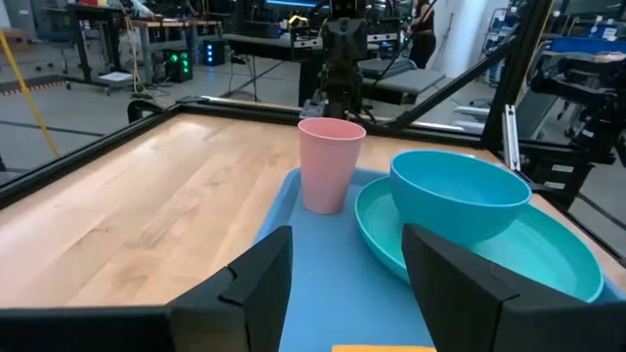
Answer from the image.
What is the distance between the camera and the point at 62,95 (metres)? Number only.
3.666
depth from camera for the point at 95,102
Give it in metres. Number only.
3.566
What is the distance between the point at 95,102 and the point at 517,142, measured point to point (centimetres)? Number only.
419.1
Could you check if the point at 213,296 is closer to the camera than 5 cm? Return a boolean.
False
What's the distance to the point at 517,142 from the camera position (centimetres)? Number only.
70.8
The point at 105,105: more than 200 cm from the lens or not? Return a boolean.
True
